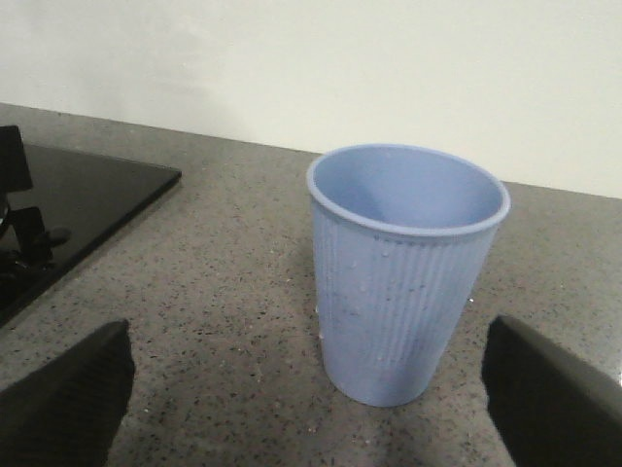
longest side of the pale blue ribbed cup ... 11.9 centimeters
the pale blue ribbed cup distance from viewpoint ... 23.7 centimeters
width across the pale blue ribbed cup ... 6.9 centimeters
